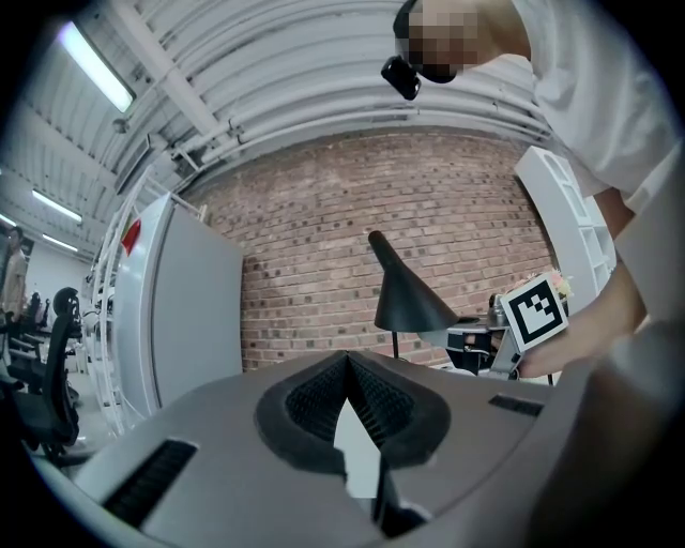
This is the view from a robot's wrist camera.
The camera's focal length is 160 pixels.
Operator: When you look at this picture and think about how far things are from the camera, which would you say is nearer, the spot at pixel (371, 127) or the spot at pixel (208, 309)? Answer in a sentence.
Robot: Between the spot at pixel (371, 127) and the spot at pixel (208, 309), the one more in the foreground is the spot at pixel (208, 309).
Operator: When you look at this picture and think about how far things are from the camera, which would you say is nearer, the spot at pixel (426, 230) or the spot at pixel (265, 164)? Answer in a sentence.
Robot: Between the spot at pixel (426, 230) and the spot at pixel (265, 164), the one more in the foreground is the spot at pixel (426, 230).
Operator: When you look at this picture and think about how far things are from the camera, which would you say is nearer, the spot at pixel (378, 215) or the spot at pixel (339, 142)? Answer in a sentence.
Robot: Between the spot at pixel (378, 215) and the spot at pixel (339, 142), the one more in the foreground is the spot at pixel (378, 215).
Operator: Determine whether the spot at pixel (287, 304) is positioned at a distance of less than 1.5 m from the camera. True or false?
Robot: True
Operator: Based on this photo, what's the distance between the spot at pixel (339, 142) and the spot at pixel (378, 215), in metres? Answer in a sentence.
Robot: The segment joining the spot at pixel (339, 142) and the spot at pixel (378, 215) has a length of 0.817 m.
